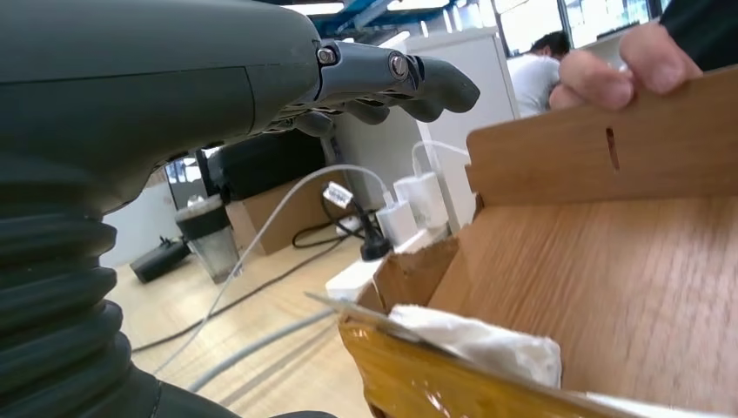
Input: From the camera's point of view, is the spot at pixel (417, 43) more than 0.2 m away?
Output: Yes.
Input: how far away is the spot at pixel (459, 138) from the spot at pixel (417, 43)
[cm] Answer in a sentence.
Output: A straight line from the spot at pixel (417, 43) to the spot at pixel (459, 138) would be 12.2 cm long.
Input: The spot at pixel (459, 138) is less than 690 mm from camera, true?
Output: Yes.
